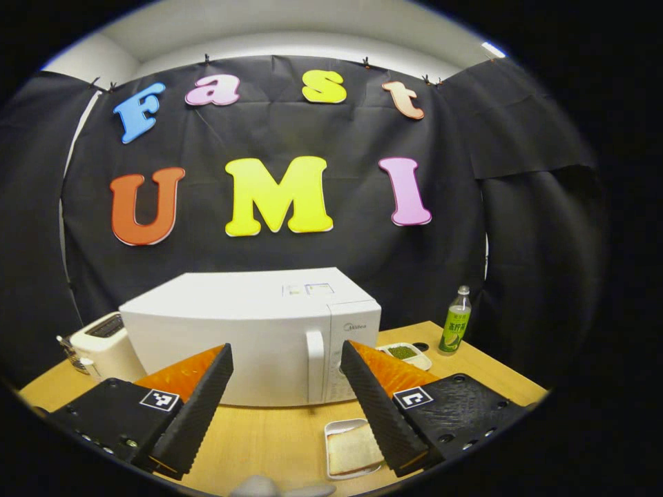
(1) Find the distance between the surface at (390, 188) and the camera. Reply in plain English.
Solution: The z-distance from the camera to the surface at (390, 188) is 773 mm.
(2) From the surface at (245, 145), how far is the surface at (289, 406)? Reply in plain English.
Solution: The direct distance between the surface at (245, 145) and the surface at (289, 406) works out to 860 mm.
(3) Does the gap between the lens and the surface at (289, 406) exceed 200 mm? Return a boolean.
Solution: True
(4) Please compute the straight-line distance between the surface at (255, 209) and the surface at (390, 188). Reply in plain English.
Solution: Between the surface at (255, 209) and the surface at (390, 188), the distance is 490 mm.
